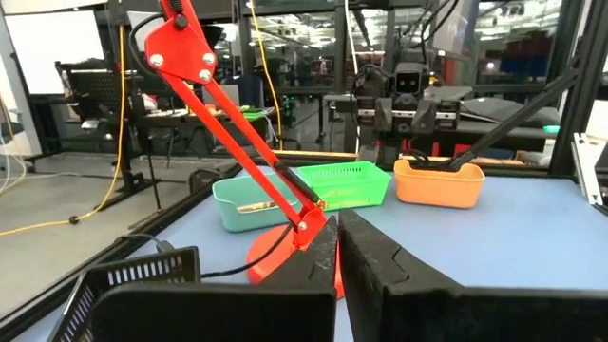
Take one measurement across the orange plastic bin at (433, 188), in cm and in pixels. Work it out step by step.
Actual size ≈ 14.1 cm
Opposite edges: (395, 181), (480, 187)
Apparent size = √((480 − 395)² + (187 − 181)²) = 85 px
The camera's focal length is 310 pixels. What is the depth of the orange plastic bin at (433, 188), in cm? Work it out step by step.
Depth = focal length × actual size / apparent size = 310 × 14.1 / 85 = 51.4 cm
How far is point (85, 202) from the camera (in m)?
2.522
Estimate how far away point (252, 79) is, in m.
2.581
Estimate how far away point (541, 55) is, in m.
2.874
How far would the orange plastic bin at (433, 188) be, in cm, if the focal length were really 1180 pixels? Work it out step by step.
Depth = focal length × actual size / apparent size = 1180 × 14.1 / 85 = 195.7 cm
